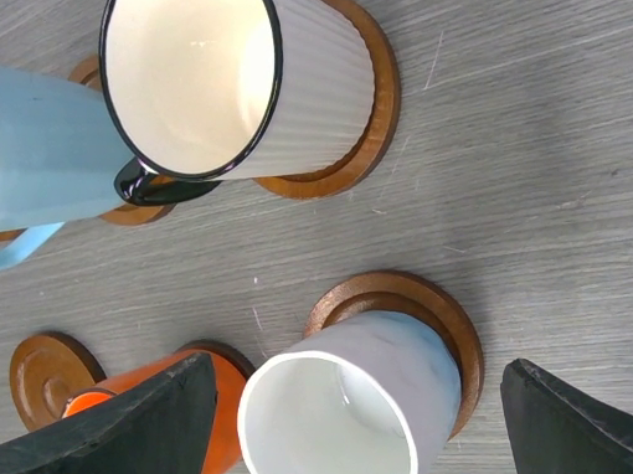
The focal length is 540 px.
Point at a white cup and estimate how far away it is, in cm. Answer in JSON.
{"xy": [237, 73], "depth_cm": 28.8}
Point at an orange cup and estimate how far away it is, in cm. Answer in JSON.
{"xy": [233, 370], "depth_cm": 35.1}
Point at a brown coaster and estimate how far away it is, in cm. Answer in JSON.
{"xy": [376, 290], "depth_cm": 30.1}
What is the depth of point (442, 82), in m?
0.27
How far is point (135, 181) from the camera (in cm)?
24.4
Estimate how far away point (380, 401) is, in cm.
31.3
